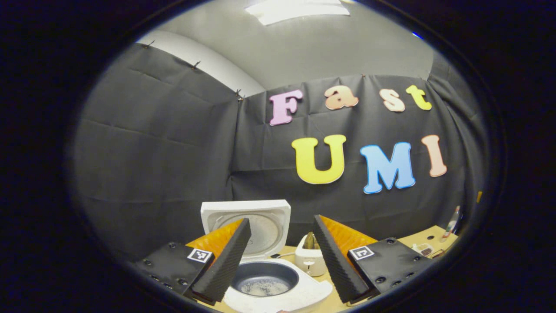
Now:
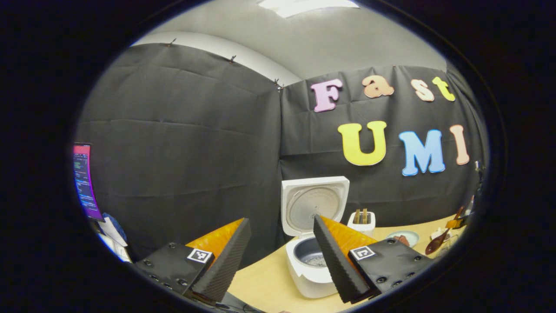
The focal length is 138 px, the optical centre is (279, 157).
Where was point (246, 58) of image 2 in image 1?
[217, 66]
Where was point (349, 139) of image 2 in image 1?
[303, 155]
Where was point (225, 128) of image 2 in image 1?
[172, 139]
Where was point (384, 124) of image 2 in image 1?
[343, 138]
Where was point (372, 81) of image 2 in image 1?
[335, 92]
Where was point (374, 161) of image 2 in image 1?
[330, 179]
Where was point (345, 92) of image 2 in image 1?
[304, 104]
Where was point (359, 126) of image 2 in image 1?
[314, 141]
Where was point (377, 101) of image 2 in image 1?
[338, 113]
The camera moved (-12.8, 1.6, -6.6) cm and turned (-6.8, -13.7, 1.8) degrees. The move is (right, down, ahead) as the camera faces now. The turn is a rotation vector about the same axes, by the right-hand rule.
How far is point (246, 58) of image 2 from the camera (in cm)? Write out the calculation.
In image 1: (217, 66)
Lens distortion: too large to triangulate
Depth by eye ≈ 168.5 cm
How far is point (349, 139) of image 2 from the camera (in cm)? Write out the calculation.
In image 1: (303, 155)
Lens distortion: too large to triangulate
Depth by eye ≈ 83.0 cm
